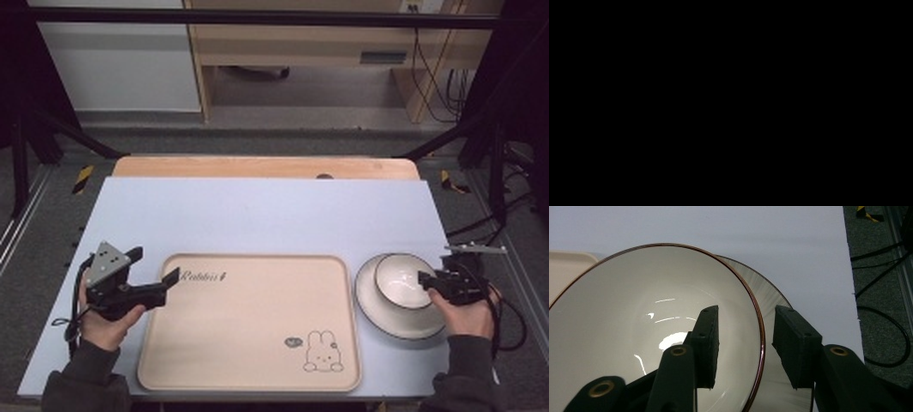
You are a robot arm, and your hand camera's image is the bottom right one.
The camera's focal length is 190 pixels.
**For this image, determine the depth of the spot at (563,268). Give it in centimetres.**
roughly 19.5 centimetres

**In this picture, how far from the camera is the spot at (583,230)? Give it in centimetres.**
roughly 21.6 centimetres

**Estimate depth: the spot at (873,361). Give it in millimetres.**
roughly 812 millimetres

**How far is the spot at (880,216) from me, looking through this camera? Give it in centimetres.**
roughly 108.7 centimetres

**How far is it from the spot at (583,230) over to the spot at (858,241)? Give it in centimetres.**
roughly 124.2 centimetres

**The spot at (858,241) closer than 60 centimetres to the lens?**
no

